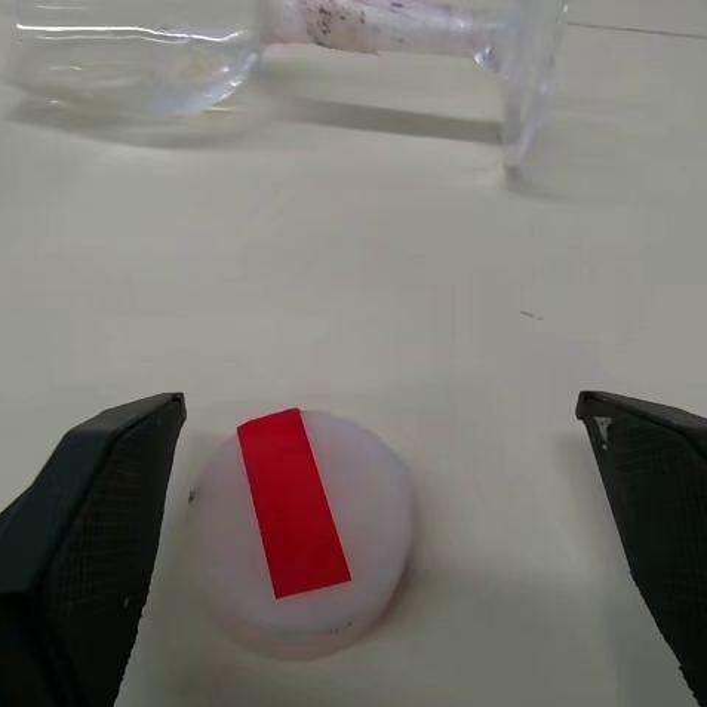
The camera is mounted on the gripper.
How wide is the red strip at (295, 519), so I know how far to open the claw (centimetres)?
approximately 1.1 cm
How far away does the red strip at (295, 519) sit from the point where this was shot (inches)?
approximately 3.5 in
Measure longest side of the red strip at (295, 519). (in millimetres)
approximately 29 mm
